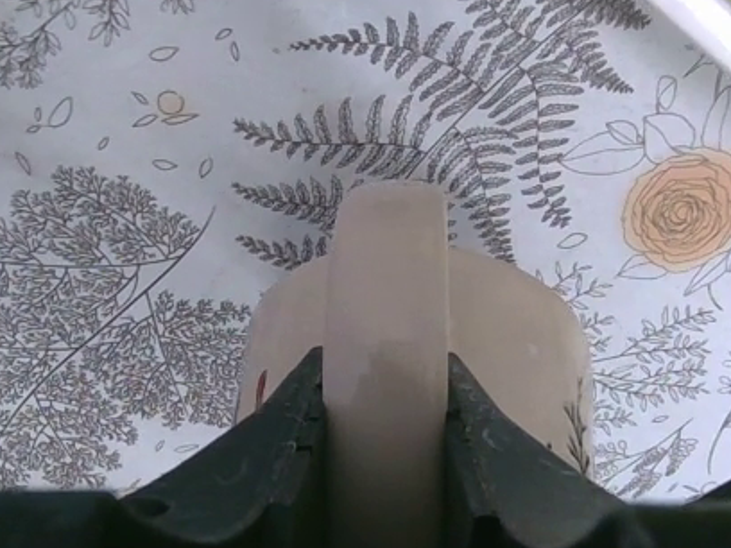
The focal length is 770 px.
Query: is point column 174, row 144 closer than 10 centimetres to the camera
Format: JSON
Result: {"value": false}
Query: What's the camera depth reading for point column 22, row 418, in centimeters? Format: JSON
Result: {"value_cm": 28.1}
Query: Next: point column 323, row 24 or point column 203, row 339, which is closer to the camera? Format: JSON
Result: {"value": "point column 323, row 24"}
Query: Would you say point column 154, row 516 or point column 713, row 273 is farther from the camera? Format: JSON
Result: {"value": "point column 713, row 273"}
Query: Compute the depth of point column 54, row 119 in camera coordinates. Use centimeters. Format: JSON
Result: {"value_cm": 22.6}
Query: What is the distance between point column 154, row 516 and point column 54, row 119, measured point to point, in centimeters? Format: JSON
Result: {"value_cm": 18.4}
